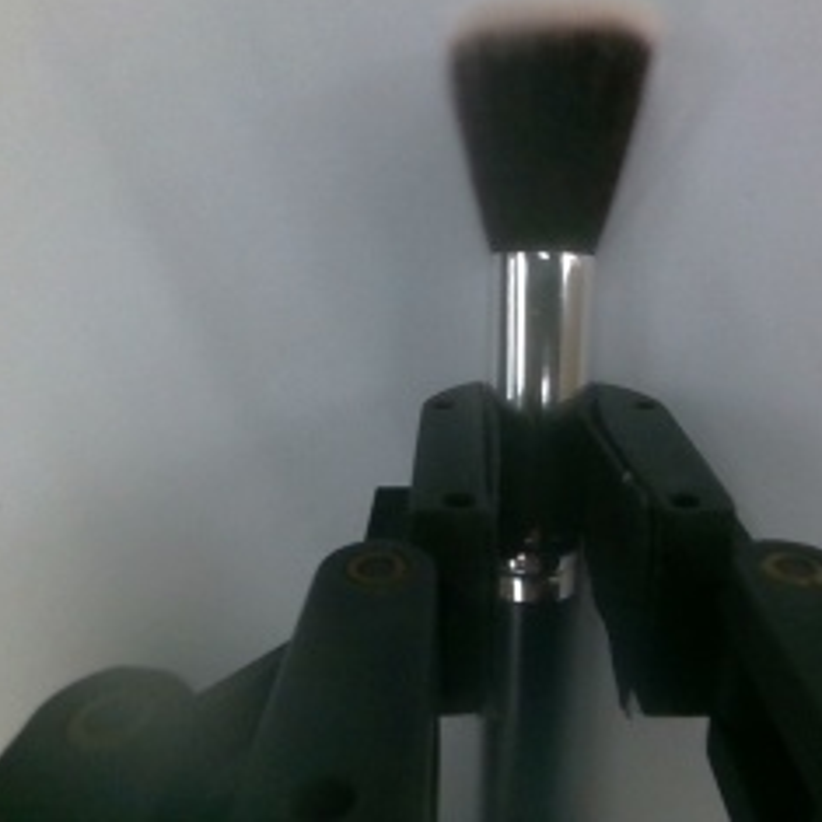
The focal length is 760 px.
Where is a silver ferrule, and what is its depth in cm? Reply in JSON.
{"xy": [540, 274], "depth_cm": 8.4}
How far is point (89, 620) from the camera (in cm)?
12.6
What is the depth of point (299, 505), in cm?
11.7
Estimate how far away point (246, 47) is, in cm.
11.1
